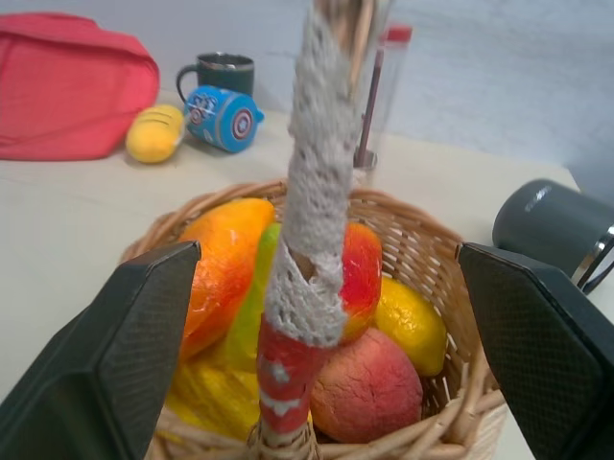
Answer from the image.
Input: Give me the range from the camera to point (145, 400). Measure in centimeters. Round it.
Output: 7
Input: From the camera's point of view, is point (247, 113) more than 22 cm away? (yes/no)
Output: yes
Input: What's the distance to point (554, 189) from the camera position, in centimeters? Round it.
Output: 34
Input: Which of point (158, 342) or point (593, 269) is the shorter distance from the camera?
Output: point (158, 342)
